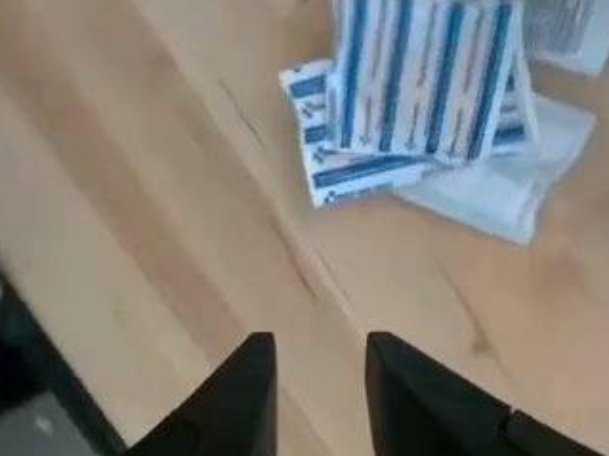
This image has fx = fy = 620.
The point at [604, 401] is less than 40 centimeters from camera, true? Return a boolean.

True

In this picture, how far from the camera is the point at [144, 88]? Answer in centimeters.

26.8

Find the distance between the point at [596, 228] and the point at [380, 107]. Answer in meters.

0.092

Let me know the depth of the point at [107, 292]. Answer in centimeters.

29.5

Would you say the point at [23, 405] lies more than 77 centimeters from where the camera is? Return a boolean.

False

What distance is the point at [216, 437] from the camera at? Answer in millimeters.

67

